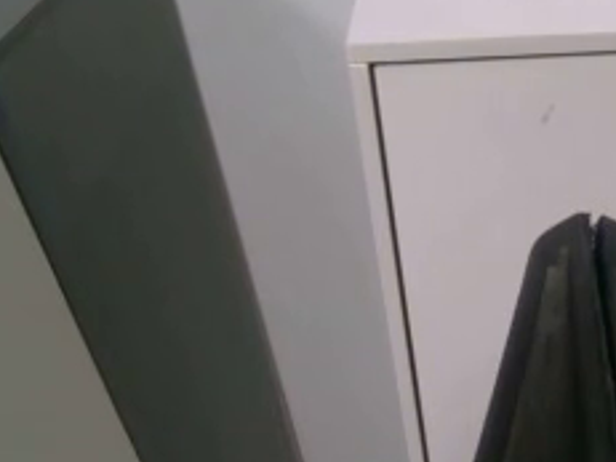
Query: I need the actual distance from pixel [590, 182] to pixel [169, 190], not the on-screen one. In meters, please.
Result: 0.33 meters.
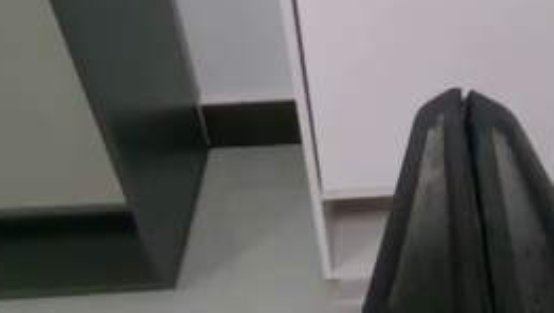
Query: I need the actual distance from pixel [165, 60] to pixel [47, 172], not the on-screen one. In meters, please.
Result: 0.19 meters.
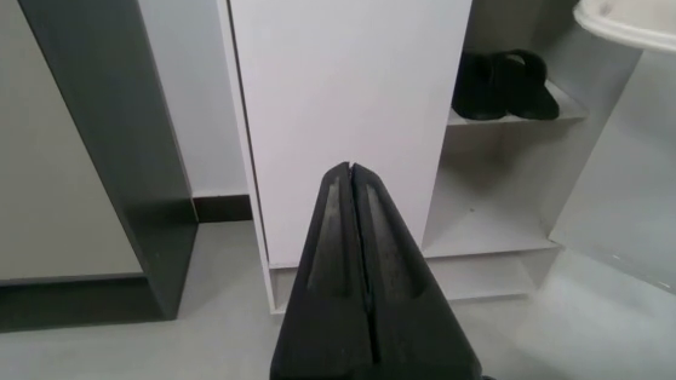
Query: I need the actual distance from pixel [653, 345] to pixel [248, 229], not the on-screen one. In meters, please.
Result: 0.74 meters.
